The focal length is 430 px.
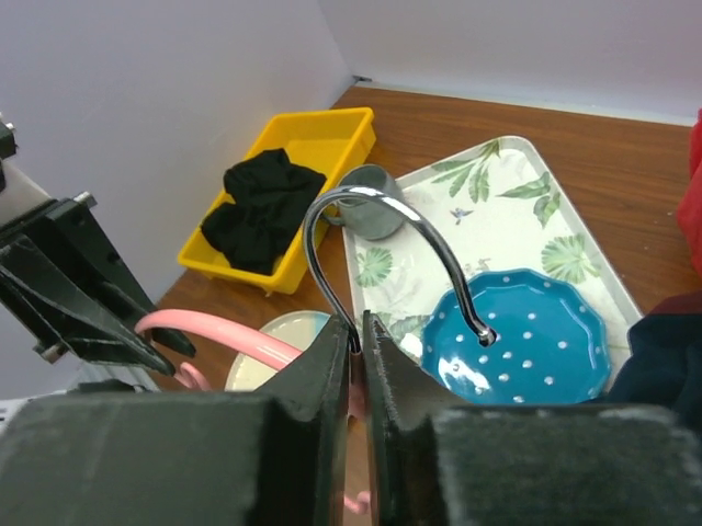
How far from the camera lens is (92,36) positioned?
62.3cm

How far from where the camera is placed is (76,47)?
2.016 ft

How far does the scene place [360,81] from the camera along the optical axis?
97.7 cm

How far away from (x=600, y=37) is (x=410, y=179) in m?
0.320

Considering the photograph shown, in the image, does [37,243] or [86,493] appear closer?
[86,493]

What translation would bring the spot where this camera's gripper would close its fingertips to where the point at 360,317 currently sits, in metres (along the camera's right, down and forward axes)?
(0.002, 0.046, 0.436)

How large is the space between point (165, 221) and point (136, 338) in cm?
58.2

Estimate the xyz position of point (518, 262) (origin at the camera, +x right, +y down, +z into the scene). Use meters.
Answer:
(0.199, -0.009, 0.542)

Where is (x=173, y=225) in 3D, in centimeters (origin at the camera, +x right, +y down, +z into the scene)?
(-35.1, -8.4, 81.2)

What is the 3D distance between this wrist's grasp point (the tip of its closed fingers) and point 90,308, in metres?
0.206

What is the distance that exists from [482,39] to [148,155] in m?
0.590

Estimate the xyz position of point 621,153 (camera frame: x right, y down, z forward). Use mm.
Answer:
(352, -156, 575)

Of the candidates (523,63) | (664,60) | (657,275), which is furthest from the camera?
(523,63)

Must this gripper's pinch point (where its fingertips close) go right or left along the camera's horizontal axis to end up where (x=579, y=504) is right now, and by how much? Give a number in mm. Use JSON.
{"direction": "right", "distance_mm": 16}

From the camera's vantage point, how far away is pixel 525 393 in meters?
0.445

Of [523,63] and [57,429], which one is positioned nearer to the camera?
[57,429]

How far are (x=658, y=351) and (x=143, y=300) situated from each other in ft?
1.137

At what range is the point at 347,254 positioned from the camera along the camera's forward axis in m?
0.654

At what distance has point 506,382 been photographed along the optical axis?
46.0cm

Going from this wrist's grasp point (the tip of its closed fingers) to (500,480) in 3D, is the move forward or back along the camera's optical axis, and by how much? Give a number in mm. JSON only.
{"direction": "back", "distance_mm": 112}

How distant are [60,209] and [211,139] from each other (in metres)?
0.585

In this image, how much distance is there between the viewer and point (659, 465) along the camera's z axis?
3.1cm

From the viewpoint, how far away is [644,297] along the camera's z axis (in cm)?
46.2

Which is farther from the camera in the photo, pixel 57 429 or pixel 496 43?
pixel 496 43

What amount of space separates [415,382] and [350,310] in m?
0.520

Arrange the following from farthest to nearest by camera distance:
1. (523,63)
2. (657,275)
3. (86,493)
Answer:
(523,63) > (657,275) > (86,493)

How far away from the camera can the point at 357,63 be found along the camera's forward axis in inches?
37.02
